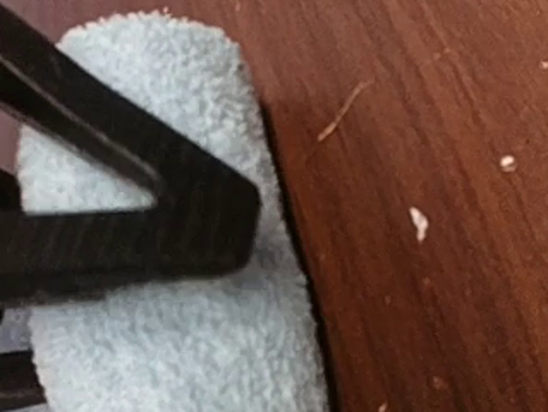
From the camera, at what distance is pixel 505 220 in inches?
3.70

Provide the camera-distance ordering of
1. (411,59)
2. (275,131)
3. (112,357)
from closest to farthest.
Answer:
(112,357) → (411,59) → (275,131)

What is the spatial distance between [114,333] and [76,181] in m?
0.028

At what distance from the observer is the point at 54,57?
88mm

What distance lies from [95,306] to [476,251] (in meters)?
0.065

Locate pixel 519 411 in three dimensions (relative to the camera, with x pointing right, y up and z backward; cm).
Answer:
(4.0, -3.2, -8.4)

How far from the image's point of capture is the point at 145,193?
0.092 m

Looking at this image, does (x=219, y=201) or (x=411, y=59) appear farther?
(x=411, y=59)

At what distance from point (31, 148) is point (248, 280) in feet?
0.155

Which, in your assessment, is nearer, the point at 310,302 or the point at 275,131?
the point at 310,302

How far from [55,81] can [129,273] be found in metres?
0.034

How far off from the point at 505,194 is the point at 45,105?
7.8 centimetres

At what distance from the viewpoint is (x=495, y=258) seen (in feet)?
0.307

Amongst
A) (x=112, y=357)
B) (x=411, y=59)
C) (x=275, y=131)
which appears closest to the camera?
(x=112, y=357)

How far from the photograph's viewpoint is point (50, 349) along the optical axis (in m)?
0.087

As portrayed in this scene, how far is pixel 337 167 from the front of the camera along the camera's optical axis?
0.123 m

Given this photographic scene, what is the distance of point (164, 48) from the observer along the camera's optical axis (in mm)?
108

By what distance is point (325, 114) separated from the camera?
0.129m

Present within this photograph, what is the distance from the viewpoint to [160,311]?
8.6 cm

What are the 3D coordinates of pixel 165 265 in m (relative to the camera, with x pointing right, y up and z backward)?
(-0.015, -0.008, -0.077)

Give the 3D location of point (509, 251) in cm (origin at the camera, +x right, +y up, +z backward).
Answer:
(4.0, -0.7, -9.2)

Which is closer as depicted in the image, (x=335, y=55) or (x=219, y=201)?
(x=219, y=201)

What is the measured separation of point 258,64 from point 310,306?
7.0 cm
